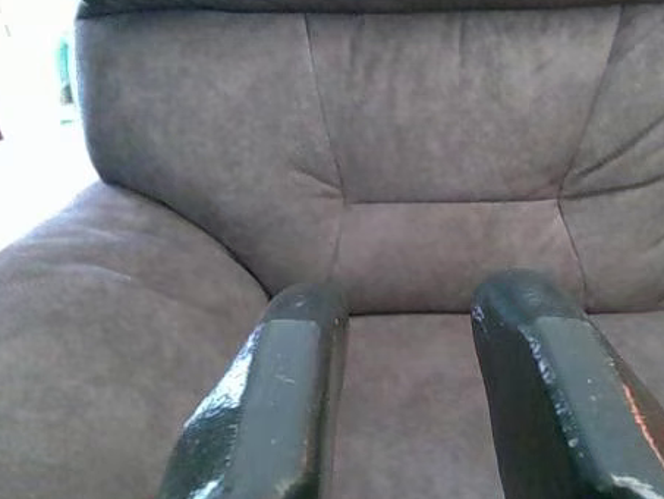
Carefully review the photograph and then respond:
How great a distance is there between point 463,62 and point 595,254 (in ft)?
0.810

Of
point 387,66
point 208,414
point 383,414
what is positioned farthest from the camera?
point 387,66

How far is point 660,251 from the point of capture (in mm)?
625

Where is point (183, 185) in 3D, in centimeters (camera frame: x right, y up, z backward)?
(-15.4, 6.7, -62.8)

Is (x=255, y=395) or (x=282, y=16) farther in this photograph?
(x=282, y=16)

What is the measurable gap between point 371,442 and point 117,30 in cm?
49.2

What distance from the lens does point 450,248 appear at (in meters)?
0.619

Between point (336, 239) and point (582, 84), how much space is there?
0.300 meters

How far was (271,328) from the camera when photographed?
7.4 cm

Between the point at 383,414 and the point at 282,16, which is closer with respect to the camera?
the point at 383,414

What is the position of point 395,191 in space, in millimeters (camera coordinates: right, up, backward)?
(66, 61, -617)

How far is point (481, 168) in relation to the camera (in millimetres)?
605

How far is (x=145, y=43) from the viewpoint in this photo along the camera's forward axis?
62.6 cm

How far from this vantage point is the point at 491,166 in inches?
23.78

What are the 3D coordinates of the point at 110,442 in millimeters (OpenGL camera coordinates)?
(-150, -131, -410)

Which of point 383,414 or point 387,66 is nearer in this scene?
point 383,414

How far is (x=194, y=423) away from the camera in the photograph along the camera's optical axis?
6.4 cm

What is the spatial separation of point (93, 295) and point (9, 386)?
4.53 inches

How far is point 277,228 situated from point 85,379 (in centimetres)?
25.4

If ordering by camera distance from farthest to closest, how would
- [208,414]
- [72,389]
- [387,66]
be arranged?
[387,66] → [72,389] → [208,414]

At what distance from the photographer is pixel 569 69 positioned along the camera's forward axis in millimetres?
589

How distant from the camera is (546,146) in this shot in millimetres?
599

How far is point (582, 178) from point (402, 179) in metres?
0.191
